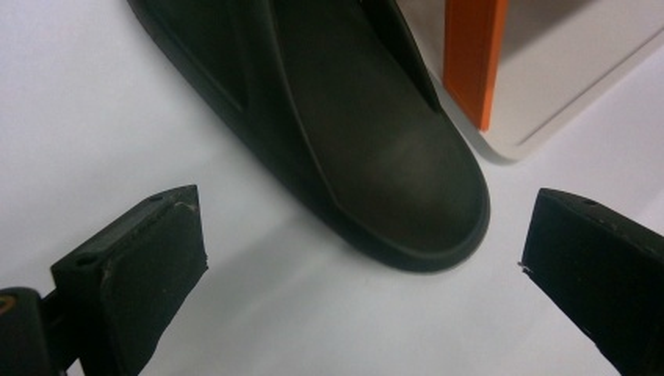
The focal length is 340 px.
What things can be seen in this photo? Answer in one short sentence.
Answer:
A dark slipper-like object, an orange upright piece, a pale flat base and two black gripper jaws are in view on a white surface.
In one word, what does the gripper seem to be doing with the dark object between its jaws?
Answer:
Grasping
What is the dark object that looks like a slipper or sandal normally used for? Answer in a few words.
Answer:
Wearing on the foot
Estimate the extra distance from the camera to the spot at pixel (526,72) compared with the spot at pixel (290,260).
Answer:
Close to 4.6 centimeters.
